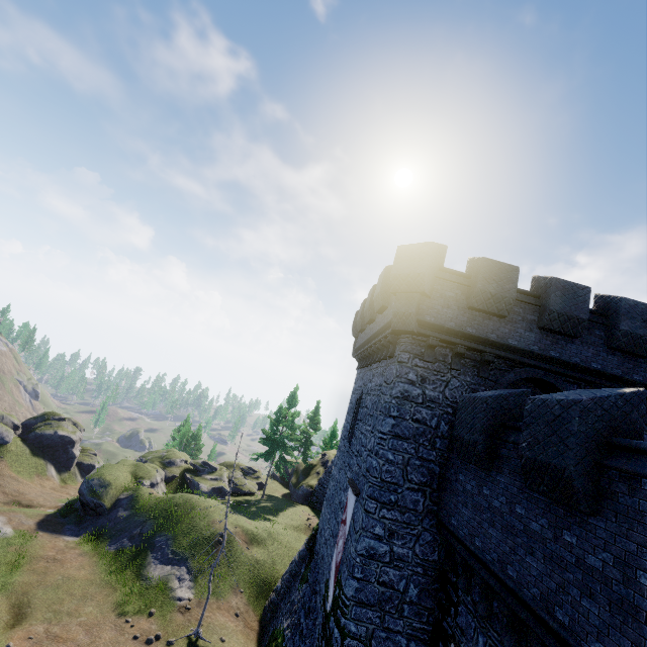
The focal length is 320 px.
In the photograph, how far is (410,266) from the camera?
1132cm

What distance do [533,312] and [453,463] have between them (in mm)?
5945

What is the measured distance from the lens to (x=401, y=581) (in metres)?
9.91

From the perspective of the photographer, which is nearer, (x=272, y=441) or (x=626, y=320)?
(x=626, y=320)

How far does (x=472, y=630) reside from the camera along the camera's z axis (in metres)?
7.99

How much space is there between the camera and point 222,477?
112ft

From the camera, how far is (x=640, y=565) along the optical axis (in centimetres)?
445

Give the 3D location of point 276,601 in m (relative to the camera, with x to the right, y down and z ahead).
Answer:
(-2.60, 15.32, 17.86)

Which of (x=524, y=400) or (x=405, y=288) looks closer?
(x=524, y=400)

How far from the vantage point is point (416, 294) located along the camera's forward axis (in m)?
11.2

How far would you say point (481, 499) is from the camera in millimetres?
8250

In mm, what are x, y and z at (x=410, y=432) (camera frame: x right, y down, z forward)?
(2923, 3632, 10812)

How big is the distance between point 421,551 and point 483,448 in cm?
447

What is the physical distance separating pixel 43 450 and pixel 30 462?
104 inches

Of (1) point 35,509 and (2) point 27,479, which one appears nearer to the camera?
(1) point 35,509

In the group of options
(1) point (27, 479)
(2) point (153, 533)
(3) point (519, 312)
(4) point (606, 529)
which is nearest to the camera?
(4) point (606, 529)

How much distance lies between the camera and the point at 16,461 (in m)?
31.3

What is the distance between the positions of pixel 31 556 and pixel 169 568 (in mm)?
7964

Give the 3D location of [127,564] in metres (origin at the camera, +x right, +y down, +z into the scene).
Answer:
(-11.22, 13.83, 18.56)

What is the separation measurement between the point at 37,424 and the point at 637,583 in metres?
48.1

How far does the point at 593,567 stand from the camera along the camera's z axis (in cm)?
505

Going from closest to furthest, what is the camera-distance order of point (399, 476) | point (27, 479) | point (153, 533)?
point (399, 476)
point (153, 533)
point (27, 479)

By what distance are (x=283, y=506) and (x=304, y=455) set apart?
10690mm
